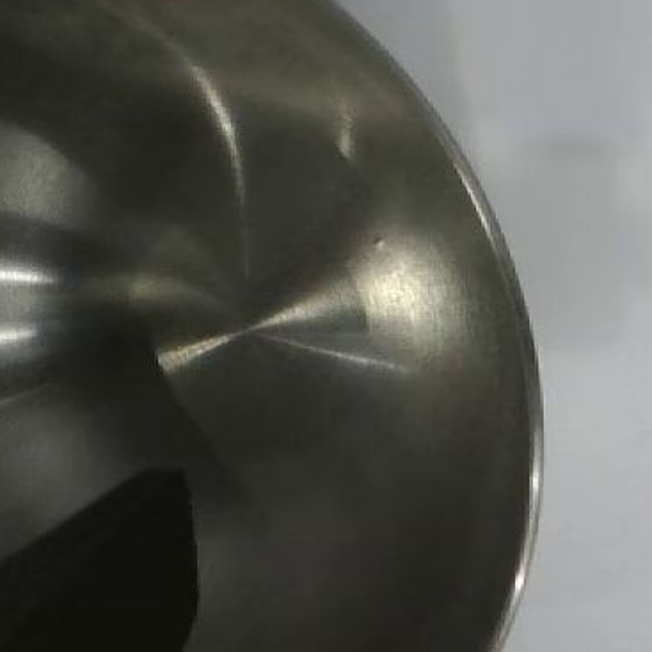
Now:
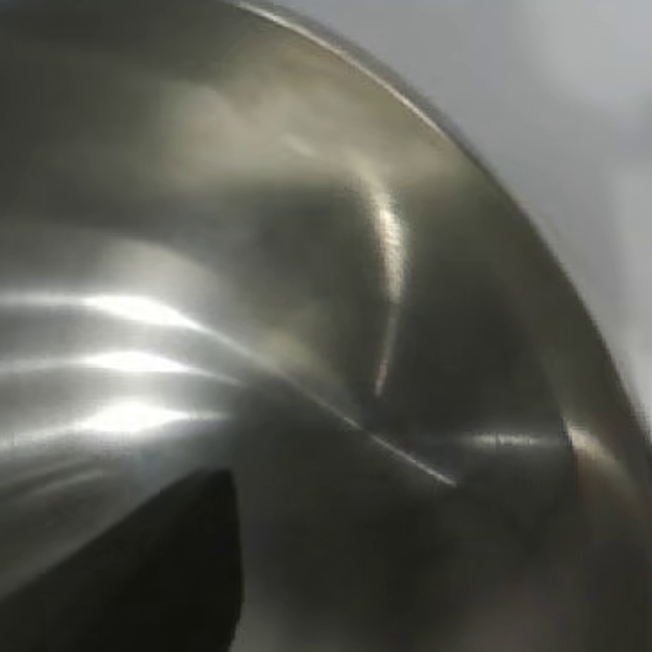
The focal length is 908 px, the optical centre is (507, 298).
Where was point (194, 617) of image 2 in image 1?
on the gripper
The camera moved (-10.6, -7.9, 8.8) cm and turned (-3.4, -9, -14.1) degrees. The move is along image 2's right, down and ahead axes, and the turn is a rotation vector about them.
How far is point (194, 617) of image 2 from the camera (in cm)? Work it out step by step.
In image 1: it moves with the camera, so can't triangulate
Depth ≈ 10.6 cm
